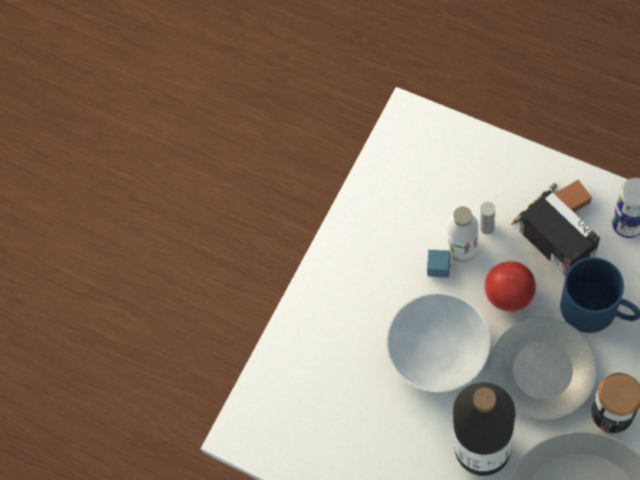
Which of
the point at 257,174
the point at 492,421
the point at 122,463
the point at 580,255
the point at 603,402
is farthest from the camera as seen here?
the point at 257,174

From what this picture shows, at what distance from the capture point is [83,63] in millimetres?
3293

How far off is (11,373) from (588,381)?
4.934 feet

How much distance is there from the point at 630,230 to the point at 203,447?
30.57 inches

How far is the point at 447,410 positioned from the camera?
2.055 metres

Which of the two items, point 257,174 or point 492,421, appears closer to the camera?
point 492,421

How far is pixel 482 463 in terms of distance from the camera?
1923mm

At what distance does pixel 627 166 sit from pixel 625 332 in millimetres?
1035

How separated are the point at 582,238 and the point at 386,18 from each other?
134.0cm

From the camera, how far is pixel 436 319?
6.895 feet

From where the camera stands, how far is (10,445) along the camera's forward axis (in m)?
2.939

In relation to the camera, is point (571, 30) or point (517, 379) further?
point (571, 30)

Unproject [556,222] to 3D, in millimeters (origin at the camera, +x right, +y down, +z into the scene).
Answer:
(380, -28, 2066)

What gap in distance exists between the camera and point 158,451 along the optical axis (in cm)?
289.6

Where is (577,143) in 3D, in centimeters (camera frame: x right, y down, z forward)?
(61.3, -23.0, 306.1)

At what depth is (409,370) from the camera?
2069 millimetres

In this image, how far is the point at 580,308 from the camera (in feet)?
6.511
